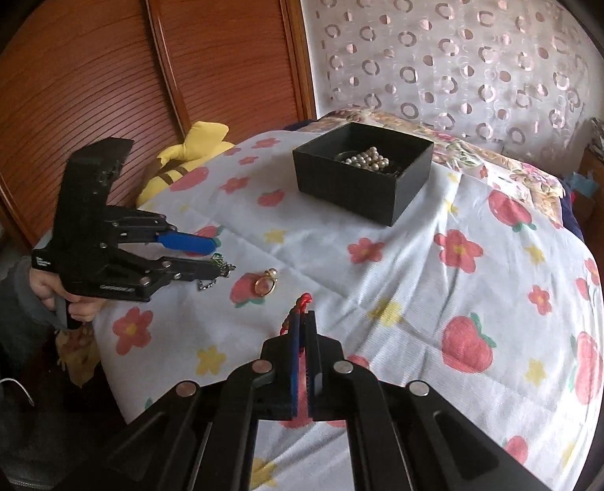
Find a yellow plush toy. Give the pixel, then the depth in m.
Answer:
[188, 155], 0.653 m

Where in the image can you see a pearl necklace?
(368, 157)

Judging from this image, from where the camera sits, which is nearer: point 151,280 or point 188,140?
point 151,280

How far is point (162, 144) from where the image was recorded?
29.64 inches

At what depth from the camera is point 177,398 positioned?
0.056m

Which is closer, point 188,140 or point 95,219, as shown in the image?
point 95,219

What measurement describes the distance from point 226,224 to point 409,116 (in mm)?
2044

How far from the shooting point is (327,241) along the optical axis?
0.235 meters

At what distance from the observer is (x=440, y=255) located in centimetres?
20.4

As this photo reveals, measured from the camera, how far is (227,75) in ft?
2.635

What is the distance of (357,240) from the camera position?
0.231 meters

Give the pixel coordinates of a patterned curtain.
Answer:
(459, 64)

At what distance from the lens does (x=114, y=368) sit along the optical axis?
15.7 centimetres

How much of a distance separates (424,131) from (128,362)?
1465 mm

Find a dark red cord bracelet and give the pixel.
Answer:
[300,302]

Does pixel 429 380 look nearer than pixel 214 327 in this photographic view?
Yes

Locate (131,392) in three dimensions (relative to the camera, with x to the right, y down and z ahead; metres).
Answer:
(-0.148, 0.124, 0.141)

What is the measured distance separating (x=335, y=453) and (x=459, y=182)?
13.68 inches

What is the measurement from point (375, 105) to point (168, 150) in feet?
6.097

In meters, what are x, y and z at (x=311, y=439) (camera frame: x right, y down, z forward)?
(0.006, 0.121, 0.117)

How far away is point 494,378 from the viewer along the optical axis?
11.6cm

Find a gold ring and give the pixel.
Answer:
[265, 284]
